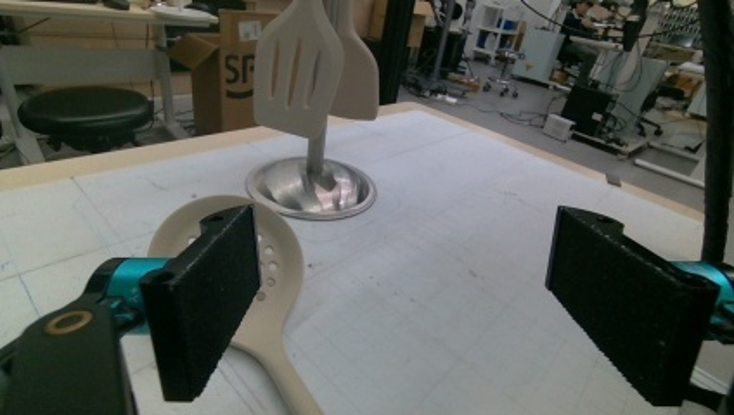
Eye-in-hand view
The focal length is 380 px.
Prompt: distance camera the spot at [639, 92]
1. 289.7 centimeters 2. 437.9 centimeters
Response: 1

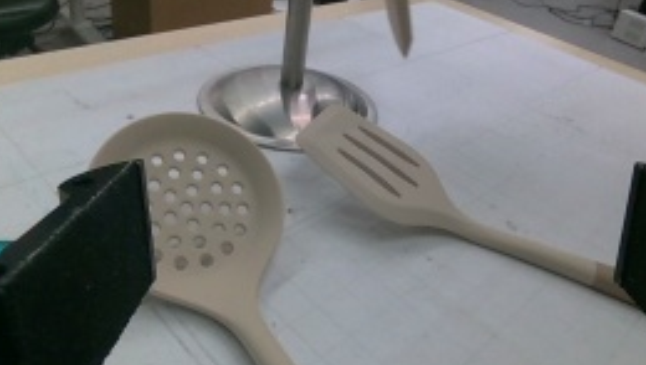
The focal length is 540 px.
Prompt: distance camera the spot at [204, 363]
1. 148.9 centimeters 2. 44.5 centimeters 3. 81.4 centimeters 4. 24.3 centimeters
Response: 4

